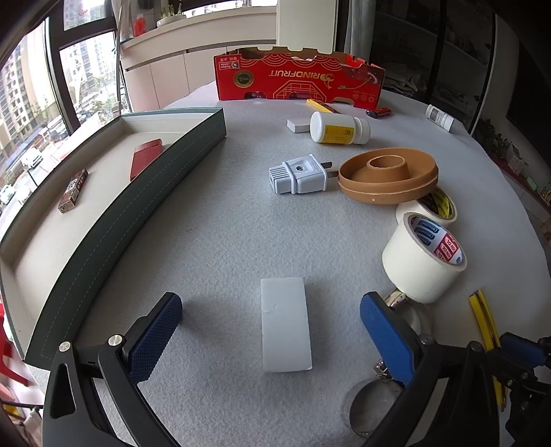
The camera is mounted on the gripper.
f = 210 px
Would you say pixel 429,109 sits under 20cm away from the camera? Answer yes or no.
no

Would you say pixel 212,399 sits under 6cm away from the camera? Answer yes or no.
no

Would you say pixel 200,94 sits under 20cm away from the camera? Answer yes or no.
no

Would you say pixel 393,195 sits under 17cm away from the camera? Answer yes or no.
yes

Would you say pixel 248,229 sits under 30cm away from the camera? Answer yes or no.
yes

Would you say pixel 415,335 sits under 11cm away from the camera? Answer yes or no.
yes

